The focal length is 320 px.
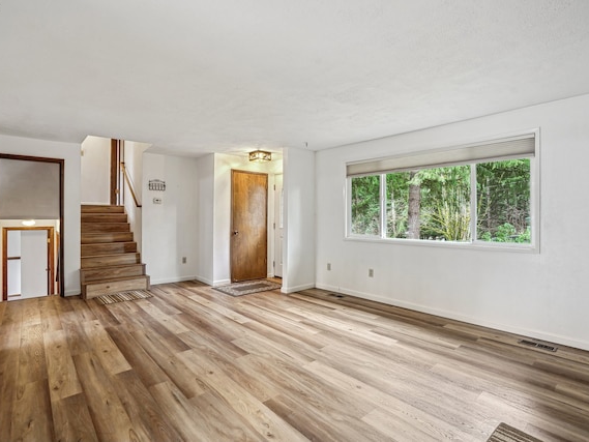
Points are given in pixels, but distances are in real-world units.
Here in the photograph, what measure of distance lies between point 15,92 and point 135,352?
2.62 m

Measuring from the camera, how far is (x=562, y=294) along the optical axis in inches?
124

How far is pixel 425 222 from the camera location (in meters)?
4.25

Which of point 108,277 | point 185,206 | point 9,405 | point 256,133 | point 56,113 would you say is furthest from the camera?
point 185,206

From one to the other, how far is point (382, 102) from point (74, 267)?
16.5ft

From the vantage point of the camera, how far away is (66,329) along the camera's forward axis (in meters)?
3.39

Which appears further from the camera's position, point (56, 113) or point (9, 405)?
point (56, 113)

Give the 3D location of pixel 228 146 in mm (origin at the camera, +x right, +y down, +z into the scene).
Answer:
(-1078, -1205, 5078)

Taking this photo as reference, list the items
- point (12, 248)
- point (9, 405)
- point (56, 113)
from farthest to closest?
point (12, 248)
point (56, 113)
point (9, 405)

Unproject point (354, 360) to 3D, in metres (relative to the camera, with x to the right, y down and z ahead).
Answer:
(0.52, 1.21, 2.76)

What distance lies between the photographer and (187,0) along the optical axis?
1631 mm

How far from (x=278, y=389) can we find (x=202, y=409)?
0.54 meters

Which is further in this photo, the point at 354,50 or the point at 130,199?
the point at 130,199

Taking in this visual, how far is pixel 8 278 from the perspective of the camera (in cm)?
876

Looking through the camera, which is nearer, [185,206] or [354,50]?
[354,50]

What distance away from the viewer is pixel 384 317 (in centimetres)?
394

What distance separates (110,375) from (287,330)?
1.70 m

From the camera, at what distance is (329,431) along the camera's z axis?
72.5 inches

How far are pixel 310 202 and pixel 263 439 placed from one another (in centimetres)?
405

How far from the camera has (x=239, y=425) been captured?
1.86 meters

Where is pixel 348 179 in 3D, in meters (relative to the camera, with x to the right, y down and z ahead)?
(0.85, -0.66, 5.09)

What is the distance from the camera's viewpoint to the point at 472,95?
2.99 meters

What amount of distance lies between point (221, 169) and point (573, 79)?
4.74m
